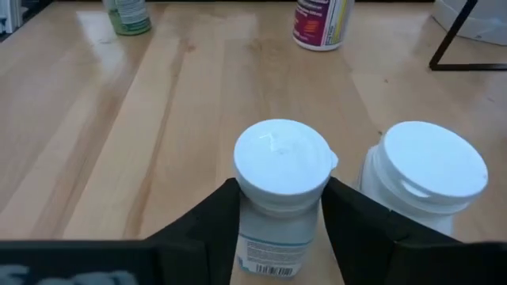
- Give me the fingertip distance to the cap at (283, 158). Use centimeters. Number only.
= 1.5
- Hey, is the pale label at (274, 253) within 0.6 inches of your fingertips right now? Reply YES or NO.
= NO
